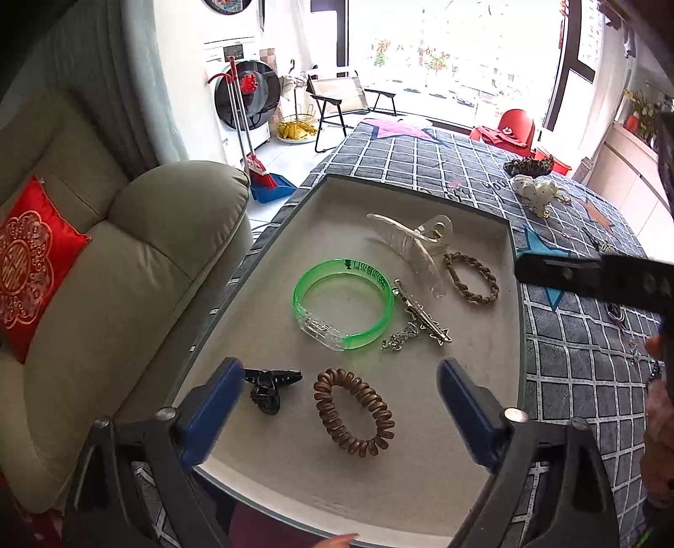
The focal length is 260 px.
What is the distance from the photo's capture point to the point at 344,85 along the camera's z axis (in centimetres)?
131.0

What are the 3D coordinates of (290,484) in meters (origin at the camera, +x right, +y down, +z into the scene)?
(-0.030, 0.122, 0.127)

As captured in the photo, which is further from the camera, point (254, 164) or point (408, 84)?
point (408, 84)

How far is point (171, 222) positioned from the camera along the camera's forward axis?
1.287ft

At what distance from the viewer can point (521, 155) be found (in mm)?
1242

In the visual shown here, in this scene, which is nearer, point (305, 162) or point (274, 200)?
point (274, 200)

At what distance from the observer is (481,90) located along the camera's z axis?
53.41 inches

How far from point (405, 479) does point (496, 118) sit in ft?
7.385

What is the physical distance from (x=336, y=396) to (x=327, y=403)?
0.020 meters

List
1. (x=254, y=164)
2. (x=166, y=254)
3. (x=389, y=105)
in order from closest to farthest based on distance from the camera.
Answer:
(x=166, y=254) < (x=254, y=164) < (x=389, y=105)

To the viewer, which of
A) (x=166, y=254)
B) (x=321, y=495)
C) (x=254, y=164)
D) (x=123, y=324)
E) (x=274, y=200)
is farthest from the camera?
(x=274, y=200)

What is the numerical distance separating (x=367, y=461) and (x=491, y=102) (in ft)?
7.671

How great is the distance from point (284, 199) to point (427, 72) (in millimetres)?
1552

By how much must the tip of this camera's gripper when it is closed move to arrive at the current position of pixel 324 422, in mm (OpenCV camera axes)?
(-9, 44, 8)

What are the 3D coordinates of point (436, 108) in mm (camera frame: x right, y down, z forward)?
(776, -1449, 1618)

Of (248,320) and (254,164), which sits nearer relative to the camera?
(248,320)

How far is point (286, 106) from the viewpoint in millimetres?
1609

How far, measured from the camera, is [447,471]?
127mm

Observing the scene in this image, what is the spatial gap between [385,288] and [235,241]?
0.384 metres

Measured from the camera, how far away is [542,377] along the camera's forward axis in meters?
0.160

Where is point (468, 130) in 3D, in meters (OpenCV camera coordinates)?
(1.027, -1.258, 1.606)

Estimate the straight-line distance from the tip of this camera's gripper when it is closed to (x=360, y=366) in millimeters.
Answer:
50

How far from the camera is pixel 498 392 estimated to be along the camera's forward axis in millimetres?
156

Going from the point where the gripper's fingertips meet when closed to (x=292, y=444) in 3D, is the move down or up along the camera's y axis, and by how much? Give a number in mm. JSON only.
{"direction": "down", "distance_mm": 64}

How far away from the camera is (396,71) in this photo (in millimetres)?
1468

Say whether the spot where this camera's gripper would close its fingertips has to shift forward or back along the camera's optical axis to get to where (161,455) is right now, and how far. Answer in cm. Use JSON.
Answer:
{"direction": "back", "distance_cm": 8.4}

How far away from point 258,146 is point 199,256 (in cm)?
169.9
